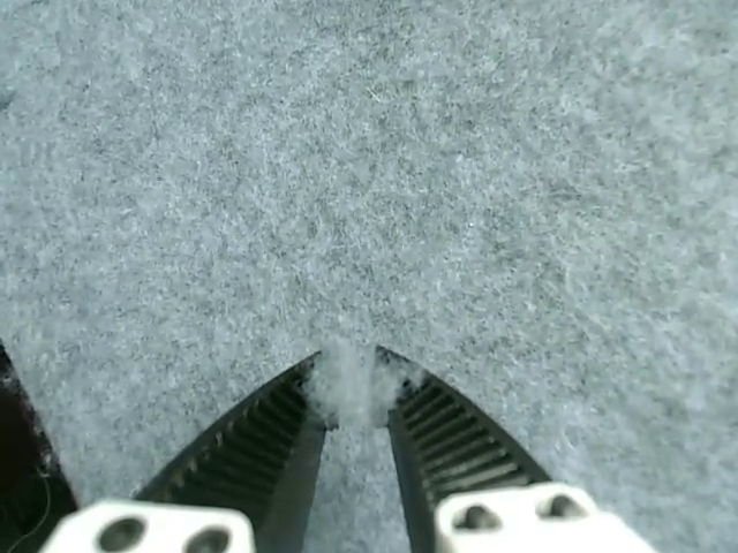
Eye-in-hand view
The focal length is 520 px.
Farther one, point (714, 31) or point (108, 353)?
Point (108, 353)
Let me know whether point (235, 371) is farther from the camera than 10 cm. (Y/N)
Y
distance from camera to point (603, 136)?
13.6 cm
